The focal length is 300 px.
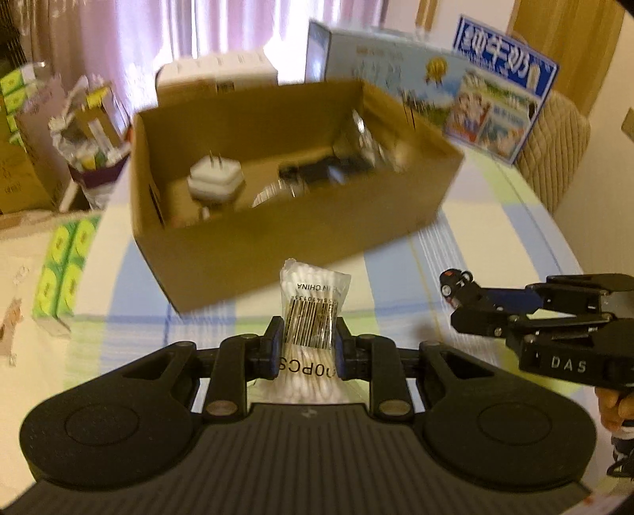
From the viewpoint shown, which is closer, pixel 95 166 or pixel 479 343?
pixel 479 343

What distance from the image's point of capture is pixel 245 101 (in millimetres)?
346

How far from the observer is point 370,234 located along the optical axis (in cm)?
32.2

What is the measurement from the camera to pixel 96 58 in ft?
2.93

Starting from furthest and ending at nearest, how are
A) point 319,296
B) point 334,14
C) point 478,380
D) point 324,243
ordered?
point 334,14 → point 324,243 → point 319,296 → point 478,380

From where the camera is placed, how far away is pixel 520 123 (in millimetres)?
473

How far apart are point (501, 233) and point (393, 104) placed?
0.27 meters

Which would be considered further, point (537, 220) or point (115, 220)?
point (537, 220)

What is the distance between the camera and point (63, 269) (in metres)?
0.48

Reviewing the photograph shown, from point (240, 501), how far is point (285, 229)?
218mm

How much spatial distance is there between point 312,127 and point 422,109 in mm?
229

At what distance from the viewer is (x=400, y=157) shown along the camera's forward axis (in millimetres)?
393

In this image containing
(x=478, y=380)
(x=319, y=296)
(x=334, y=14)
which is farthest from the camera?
(x=334, y=14)

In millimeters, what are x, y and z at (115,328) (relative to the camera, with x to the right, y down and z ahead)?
(-208, 80, 259)

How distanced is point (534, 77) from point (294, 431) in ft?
2.24

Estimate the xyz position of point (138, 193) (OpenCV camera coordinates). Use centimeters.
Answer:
(-13.7, -4.8, 20.5)

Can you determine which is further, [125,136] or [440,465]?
[125,136]

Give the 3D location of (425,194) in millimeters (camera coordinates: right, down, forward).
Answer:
(129, -67, 312)

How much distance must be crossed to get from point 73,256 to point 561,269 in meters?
0.97

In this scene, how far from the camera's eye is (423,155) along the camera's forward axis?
1.148 ft

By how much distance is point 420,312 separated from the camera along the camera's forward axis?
31.5cm

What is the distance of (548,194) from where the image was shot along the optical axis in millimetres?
765

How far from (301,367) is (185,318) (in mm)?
207
